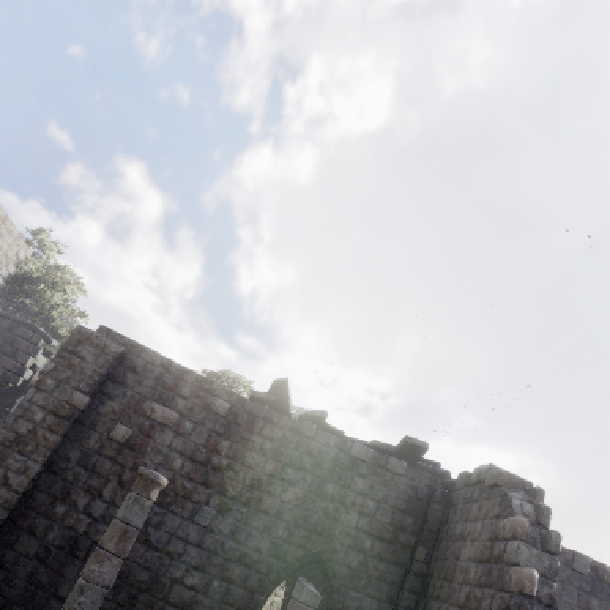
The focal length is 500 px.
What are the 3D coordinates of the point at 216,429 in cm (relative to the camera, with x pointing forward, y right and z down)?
(1270, -221, 323)

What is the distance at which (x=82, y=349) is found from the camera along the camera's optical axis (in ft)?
41.6

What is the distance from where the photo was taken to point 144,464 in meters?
12.1

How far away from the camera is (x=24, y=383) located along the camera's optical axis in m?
22.2

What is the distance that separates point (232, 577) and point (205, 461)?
2.72 m

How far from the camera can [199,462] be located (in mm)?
12274

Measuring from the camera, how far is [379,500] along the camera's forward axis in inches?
489

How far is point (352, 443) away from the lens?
13.0m

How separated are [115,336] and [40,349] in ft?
27.3

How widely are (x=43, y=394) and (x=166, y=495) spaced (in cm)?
379

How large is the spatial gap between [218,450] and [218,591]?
316 cm

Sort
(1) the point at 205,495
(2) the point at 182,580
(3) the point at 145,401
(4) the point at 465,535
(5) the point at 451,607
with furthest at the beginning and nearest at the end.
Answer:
(3) the point at 145,401
(1) the point at 205,495
(2) the point at 182,580
(4) the point at 465,535
(5) the point at 451,607

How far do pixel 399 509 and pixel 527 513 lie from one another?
426 cm

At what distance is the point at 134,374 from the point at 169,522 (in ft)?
12.3

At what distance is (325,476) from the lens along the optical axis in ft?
41.1

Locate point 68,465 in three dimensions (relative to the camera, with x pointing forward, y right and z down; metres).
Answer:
(11.79, -5.51, 3.84)

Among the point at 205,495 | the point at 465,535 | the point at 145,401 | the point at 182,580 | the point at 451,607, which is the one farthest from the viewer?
the point at 145,401

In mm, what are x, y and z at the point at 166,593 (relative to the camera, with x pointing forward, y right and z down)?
(10923, -3046, 6444)

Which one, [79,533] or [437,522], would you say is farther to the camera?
[437,522]

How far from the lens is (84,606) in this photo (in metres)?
8.11

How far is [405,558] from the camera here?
466 inches

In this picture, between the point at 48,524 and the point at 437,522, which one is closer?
the point at 48,524

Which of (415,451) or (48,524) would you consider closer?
(48,524)
